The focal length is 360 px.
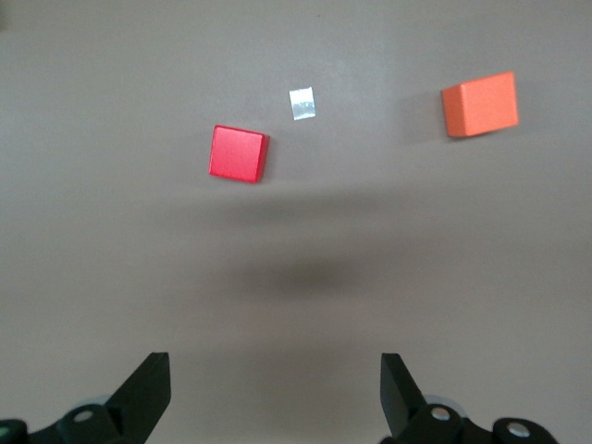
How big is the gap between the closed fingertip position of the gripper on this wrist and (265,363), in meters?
0.31

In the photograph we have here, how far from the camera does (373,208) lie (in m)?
0.41

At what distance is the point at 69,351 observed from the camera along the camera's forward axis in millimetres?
451

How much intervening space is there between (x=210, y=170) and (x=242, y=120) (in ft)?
0.24

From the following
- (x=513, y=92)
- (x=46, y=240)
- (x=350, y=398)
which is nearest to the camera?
(x=513, y=92)

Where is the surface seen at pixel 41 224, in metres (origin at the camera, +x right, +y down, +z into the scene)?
(-0.301, -0.002, 0.415)

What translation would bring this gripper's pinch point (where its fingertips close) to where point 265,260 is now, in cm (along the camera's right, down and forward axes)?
(-2.8, -2.2, 25.7)

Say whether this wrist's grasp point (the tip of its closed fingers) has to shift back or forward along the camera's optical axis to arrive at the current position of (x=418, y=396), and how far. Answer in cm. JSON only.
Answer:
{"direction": "back", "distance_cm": 4.7}

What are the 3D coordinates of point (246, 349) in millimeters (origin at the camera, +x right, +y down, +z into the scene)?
(-65, 154, 447)

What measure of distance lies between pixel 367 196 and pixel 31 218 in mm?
390

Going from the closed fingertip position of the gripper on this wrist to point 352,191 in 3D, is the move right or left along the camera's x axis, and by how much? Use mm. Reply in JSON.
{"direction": "right", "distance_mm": 71}

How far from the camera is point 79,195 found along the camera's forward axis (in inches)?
16.04

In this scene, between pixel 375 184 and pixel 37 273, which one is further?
pixel 37 273

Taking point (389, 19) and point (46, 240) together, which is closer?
point (389, 19)

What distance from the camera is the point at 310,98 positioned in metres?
0.38

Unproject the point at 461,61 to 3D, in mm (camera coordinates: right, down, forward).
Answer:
(170, -172, 372)

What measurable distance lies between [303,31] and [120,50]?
0.19m

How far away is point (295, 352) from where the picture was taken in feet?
1.47

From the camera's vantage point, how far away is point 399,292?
0.43 meters

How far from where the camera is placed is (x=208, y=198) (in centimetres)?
40.7

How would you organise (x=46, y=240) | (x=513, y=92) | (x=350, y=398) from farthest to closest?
1. (x=350, y=398)
2. (x=46, y=240)
3. (x=513, y=92)

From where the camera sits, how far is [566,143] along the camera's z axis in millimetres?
388

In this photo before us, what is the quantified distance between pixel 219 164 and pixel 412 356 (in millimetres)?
327

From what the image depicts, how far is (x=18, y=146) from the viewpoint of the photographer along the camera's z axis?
396 millimetres

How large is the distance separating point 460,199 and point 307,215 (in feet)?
0.57

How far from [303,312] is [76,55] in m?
0.38
